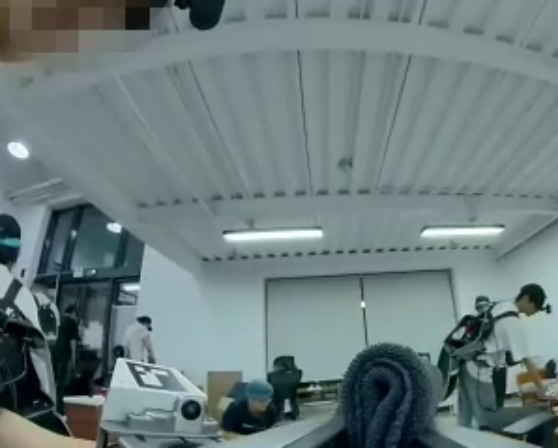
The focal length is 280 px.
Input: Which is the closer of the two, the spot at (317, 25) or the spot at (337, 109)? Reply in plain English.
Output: For the spot at (317, 25) versus the spot at (337, 109), closer to the camera is the spot at (317, 25).
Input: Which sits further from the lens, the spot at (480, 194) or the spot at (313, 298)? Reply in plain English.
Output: Between the spot at (313, 298) and the spot at (480, 194), the one lying at greater depth is the spot at (313, 298).
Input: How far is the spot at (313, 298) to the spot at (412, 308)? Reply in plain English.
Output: Between the spot at (313, 298) and the spot at (412, 308), the distance is 1.74 m.
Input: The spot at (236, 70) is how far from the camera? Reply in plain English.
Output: The spot at (236, 70) has a depth from the camera of 2.02 m.
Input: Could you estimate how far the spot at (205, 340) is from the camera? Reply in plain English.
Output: The spot at (205, 340) appears at a camera distance of 4.85 m.
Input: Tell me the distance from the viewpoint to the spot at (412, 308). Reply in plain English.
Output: From the viewpoint of this photo, the spot at (412, 308) is 4.26 m away.
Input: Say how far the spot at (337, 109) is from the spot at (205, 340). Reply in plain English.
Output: The 3D distance between the spot at (337, 109) and the spot at (205, 340) comes to 4.28 m.
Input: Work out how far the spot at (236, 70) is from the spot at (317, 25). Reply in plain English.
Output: The 3D distance between the spot at (236, 70) and the spot at (317, 25) comes to 0.66 m.
